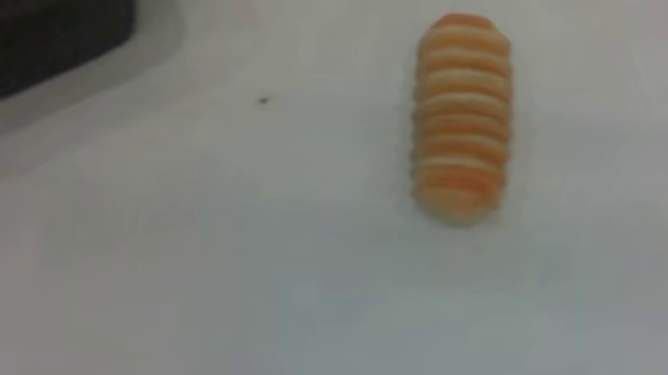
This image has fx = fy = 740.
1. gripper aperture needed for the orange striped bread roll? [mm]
Approximately 59mm
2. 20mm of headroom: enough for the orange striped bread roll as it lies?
No
